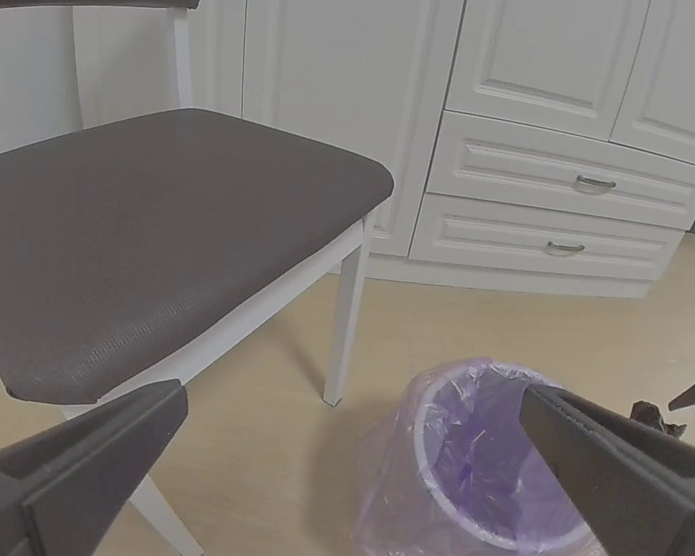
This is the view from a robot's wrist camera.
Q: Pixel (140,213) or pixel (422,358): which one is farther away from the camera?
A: Pixel (422,358).
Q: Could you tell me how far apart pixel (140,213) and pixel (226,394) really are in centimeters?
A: That's roughly 46 cm.
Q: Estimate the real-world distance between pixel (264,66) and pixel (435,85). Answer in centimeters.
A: approx 33 cm
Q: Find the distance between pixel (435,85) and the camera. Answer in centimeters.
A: It's 63 cm away.
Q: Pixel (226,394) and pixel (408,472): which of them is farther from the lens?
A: I think pixel (226,394).
